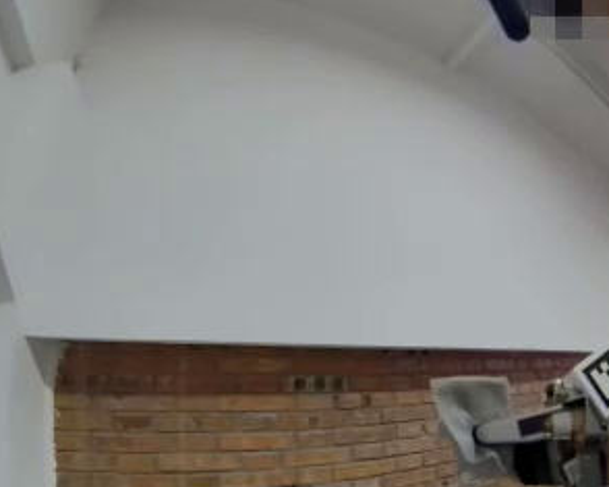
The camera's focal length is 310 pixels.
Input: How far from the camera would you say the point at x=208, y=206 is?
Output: The point at x=208, y=206 sits about 855 mm away.
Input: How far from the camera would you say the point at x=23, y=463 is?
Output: The point at x=23, y=463 sits about 446 mm away.
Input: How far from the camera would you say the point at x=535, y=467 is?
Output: The point at x=535, y=467 sits about 259 mm away.
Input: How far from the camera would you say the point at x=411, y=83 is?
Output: The point at x=411, y=83 sits about 1421 mm away.
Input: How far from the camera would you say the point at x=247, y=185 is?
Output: The point at x=247, y=185 sits about 921 mm away.
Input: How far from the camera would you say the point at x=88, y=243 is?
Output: The point at x=88, y=243 sits about 711 mm away.
